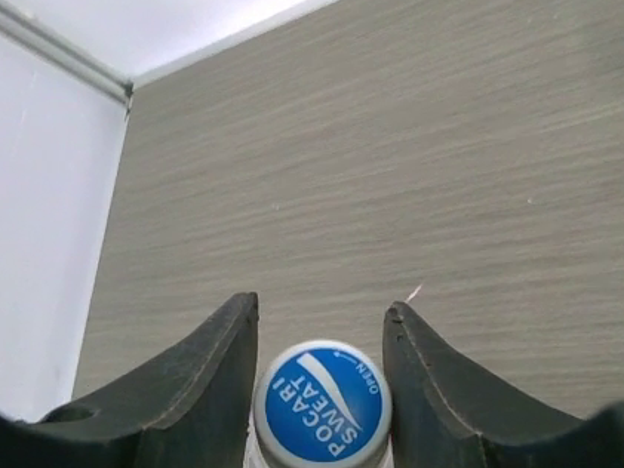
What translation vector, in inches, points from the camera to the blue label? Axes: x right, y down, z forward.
[0.0, 1.2, 4.8]

